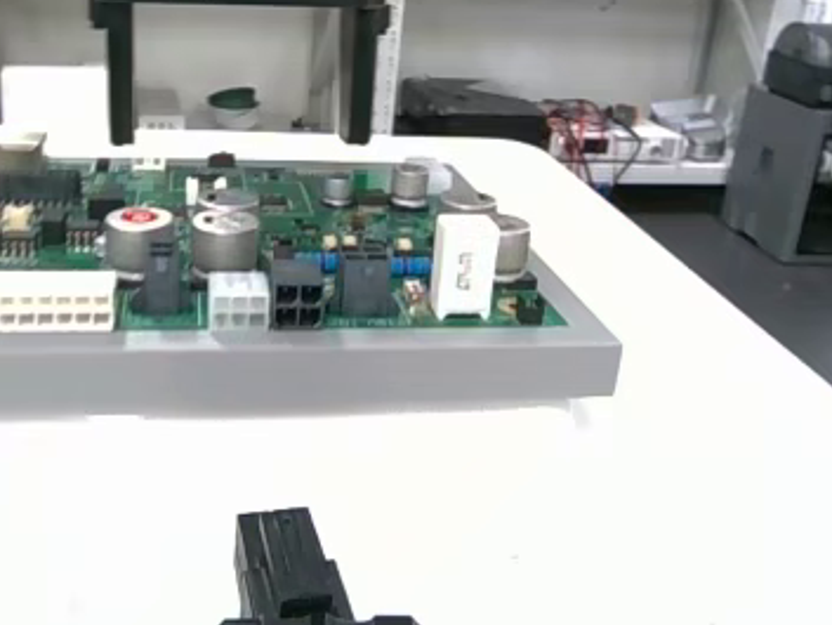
Input: Longest visible extent of the white block at 465,260 (centimetres)?
Output: 2.6 cm
Input: From this photo, how wide is the white connector at 229,303 (centimetres)?
Output: 1.5 cm
Input: How far should the jaws open to grab the white block at 465,260 (centimetres)?
Output: 1.5 cm
Input: I want to know how far the white block at 465,260 is from the camera. Give it in centimetres.
Output: 24.2 cm
Input: how far away is the white block at 465,260 from the white connector at 229,303
Give it in centimetres.
Output: 6.2 cm
